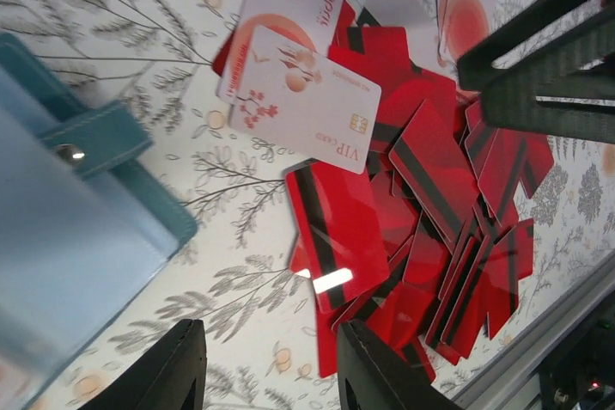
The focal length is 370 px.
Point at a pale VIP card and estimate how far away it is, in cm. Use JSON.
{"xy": [306, 105], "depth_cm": 19.7}
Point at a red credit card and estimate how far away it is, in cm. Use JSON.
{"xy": [336, 218], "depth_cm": 21.3}
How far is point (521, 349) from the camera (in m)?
0.345
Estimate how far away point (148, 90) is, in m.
0.161
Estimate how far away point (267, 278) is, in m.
0.199
